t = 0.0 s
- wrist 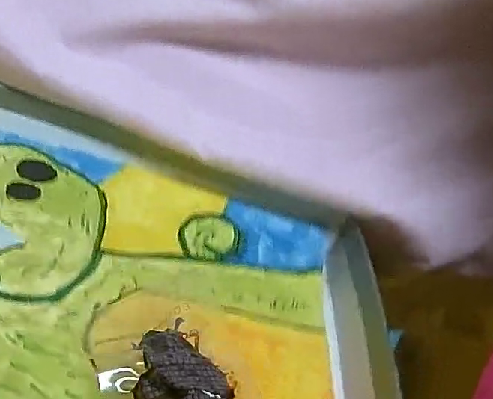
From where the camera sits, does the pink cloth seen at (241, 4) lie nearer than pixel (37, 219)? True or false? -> False
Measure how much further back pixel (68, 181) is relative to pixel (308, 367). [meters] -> 0.056
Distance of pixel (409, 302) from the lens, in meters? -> 0.299
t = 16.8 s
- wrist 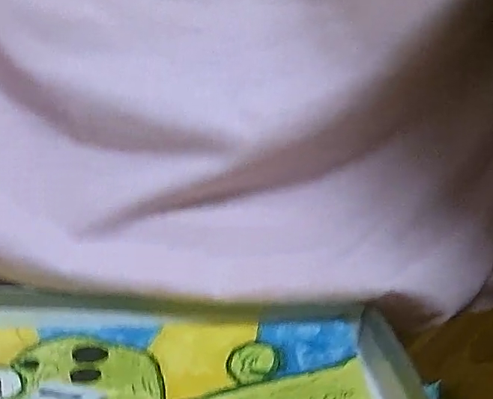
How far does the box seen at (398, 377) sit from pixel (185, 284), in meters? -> 0.151
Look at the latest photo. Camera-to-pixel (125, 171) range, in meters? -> 0.384
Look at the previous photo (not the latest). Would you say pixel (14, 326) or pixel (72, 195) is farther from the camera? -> pixel (72, 195)
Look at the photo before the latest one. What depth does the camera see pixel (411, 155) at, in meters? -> 0.344
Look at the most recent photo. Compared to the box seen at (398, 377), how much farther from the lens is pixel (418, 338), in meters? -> 0.054
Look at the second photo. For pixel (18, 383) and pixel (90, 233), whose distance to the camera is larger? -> pixel (90, 233)
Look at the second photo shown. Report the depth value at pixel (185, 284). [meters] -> 0.364
